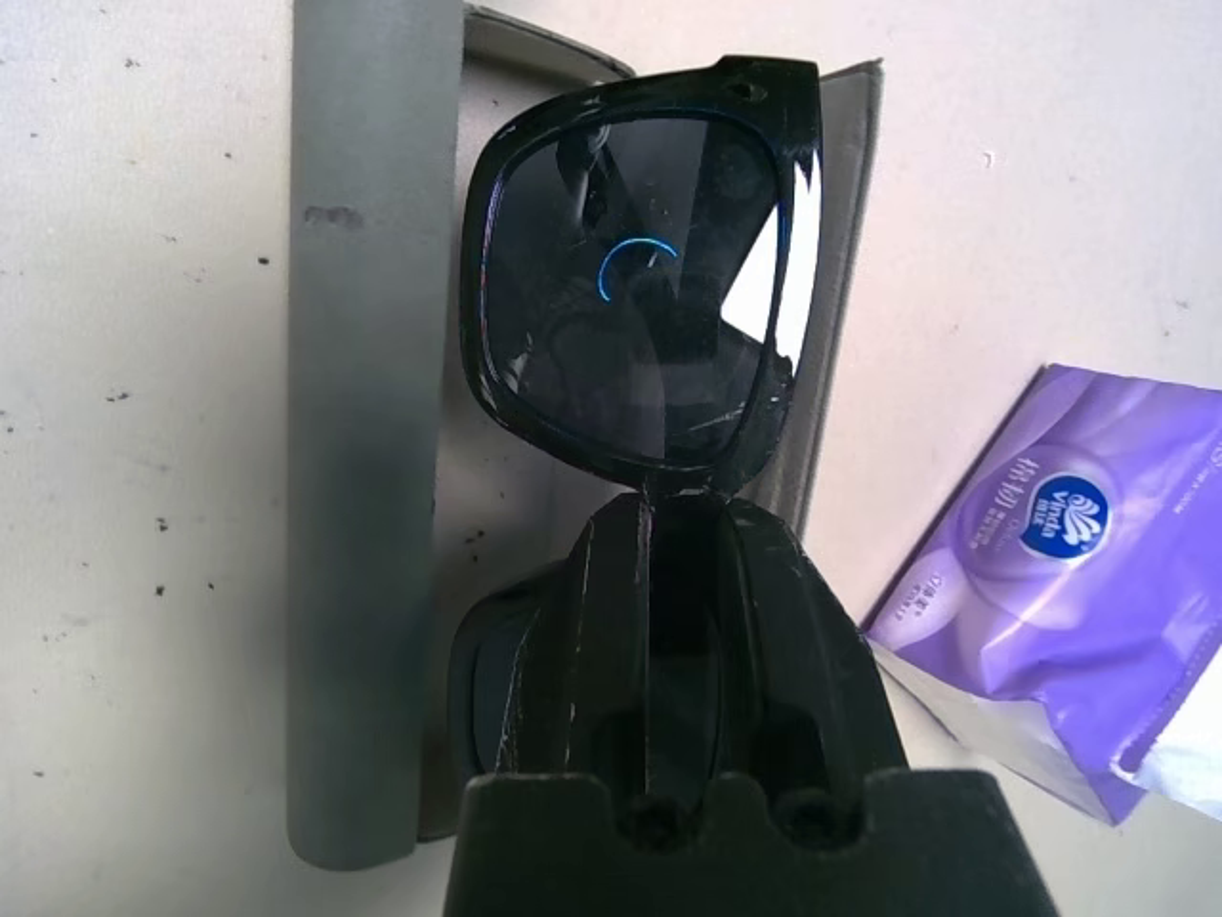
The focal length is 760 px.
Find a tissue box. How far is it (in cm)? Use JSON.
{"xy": [1051, 621], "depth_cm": 20.7}
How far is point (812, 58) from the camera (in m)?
0.17
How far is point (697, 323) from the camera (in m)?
0.11
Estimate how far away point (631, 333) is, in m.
0.12
